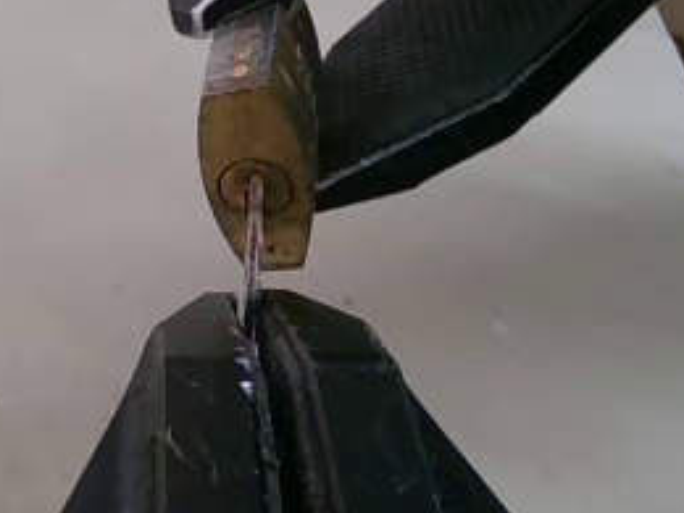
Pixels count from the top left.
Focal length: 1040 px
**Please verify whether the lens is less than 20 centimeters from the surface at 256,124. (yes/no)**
Yes.

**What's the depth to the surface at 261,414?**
7.7 centimeters.

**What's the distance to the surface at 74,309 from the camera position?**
21.0 centimeters.

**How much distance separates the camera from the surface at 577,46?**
14.1 centimeters.

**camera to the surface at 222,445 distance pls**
7.1 centimeters.

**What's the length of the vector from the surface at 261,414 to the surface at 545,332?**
19.6 centimeters.

